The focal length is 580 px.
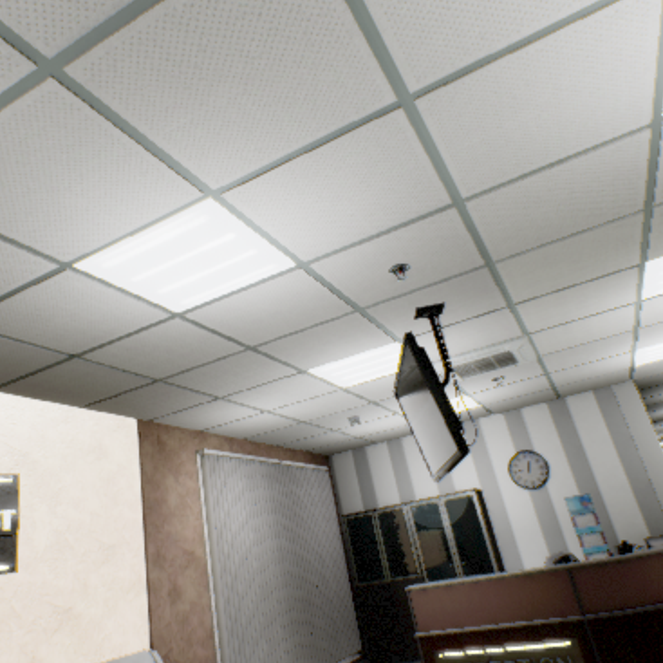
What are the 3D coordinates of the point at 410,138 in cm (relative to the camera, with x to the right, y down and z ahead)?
(36, -91, 271)

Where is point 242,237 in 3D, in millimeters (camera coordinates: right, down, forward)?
(-511, -536, 3199)

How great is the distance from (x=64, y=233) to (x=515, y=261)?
3.03 m

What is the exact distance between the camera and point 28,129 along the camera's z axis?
6.94ft

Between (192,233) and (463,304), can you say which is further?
(463,304)

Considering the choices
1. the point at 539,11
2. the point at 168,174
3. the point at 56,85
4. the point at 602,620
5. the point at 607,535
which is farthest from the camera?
the point at 607,535

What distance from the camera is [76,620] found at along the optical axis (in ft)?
15.7

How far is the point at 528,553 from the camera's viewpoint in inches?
361

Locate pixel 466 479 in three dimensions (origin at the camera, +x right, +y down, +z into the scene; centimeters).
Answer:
(211, 235, 976)

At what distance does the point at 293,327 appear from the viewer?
4.62 m

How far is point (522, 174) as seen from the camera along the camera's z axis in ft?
10.6

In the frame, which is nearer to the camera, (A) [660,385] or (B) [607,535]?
(B) [607,535]

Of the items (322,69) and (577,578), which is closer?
(322,69)

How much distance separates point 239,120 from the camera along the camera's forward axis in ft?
7.67

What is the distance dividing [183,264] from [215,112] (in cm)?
125

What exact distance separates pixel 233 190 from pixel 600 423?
8089mm

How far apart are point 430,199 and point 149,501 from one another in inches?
176

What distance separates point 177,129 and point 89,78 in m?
0.42

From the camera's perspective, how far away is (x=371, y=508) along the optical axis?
10241 mm

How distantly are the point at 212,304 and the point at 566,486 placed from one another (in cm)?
722

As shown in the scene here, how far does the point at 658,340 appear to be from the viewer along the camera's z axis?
720cm

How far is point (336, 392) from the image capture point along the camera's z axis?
265 inches

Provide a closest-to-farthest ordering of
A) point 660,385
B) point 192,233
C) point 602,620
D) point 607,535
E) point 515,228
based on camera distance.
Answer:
point 192,233 < point 515,228 < point 602,620 < point 607,535 < point 660,385
